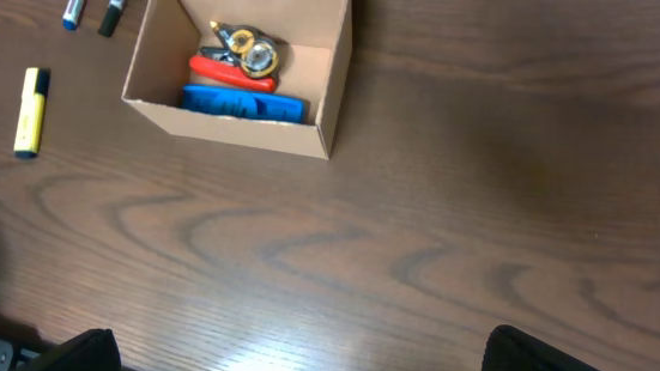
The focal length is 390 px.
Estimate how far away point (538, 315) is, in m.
0.365
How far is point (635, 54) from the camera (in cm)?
38.9
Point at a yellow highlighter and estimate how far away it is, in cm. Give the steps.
Location: (29, 113)
Edge pixels: (25, 157), (39, 67)
Size in the image = sqrt((39 - 25)**2 + (157 - 67)**2) = 91 px
Actual size ~ 11.6 cm
Distance = focal length * actual size / size in the image = 390 * 11.6 / 91 = 49.7 cm
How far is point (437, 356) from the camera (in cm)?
37.4
